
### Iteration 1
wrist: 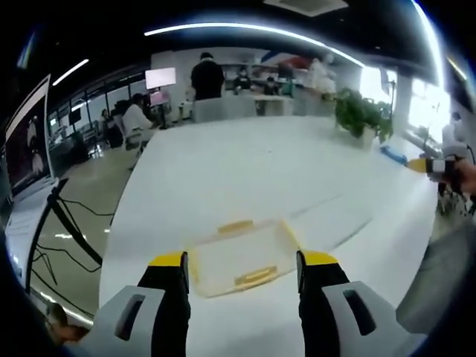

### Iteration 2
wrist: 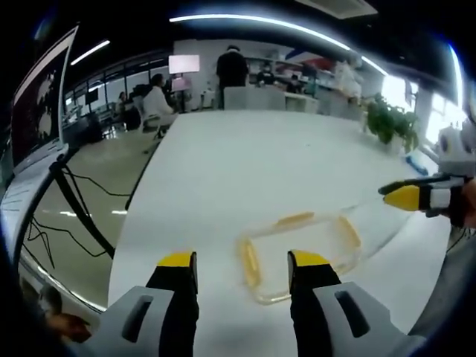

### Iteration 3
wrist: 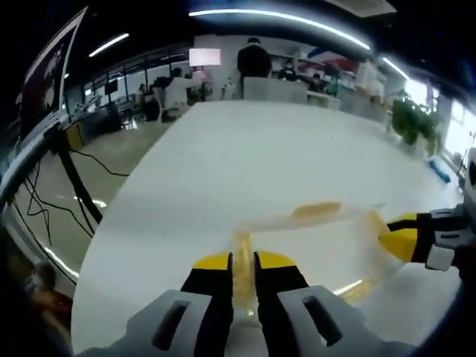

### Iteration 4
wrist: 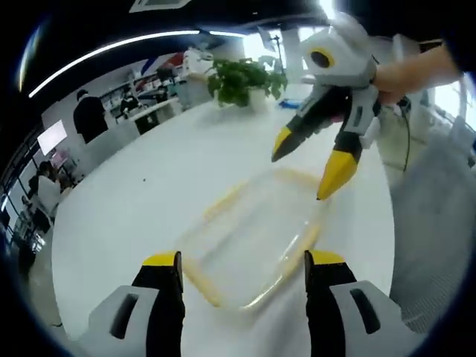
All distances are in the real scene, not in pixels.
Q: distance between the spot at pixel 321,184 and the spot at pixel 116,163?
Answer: Approximately 80.7 cm
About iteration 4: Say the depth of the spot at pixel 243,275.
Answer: Approximately 17.5 cm
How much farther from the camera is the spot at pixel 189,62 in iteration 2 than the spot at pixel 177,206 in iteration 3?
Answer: 195.1 cm
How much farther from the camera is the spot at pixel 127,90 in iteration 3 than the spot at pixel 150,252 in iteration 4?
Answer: 341.6 cm
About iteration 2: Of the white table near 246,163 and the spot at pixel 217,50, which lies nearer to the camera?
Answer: The white table near 246,163
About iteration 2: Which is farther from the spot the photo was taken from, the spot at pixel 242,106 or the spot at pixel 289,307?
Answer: The spot at pixel 242,106
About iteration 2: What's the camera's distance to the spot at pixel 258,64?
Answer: Approximately 399.0 cm
